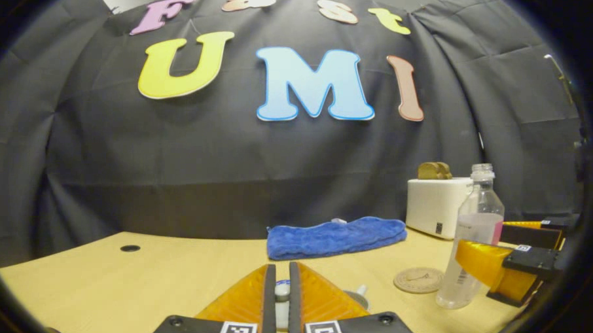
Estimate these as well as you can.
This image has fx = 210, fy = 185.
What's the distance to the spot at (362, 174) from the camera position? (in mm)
658 mm
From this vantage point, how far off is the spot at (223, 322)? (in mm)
58 mm
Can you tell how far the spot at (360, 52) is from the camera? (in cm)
69.9 cm
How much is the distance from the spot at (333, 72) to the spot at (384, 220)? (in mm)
579 mm
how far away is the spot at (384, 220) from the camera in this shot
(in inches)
22.9 in
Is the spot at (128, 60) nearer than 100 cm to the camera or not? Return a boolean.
True
